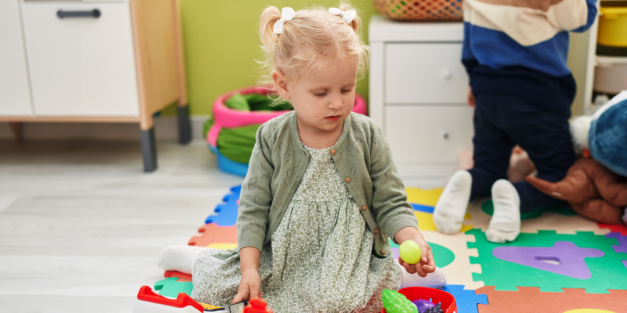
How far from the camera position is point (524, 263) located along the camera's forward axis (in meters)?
1.05

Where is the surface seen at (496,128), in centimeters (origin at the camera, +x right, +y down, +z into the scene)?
(48, -7, 135)

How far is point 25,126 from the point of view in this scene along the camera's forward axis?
82.8 inches

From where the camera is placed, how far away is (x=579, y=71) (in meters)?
1.54

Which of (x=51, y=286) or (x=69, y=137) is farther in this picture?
(x=69, y=137)

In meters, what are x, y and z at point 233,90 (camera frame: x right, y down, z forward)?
(-0.32, -0.26, 2.05)

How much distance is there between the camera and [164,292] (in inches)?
38.2

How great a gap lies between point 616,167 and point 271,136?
80 cm

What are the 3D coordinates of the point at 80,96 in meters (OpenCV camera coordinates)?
(-0.73, -0.19, 1.61)

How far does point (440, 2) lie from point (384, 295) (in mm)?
1032

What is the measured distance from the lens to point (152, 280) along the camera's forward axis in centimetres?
103

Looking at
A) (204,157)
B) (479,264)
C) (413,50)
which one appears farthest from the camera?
(204,157)

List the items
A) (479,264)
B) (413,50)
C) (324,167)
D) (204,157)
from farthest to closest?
(204,157)
(413,50)
(479,264)
(324,167)

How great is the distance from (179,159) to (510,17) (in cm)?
119

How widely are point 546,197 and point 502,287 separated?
41cm

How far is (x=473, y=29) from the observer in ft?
4.26

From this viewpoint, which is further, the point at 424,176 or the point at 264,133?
the point at 424,176

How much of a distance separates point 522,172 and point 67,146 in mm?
1649

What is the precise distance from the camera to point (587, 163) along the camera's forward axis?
1242mm

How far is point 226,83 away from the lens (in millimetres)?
2047

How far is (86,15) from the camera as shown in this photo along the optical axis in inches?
60.0

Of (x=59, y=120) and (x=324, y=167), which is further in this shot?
(x=59, y=120)

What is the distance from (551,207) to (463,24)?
0.56 metres
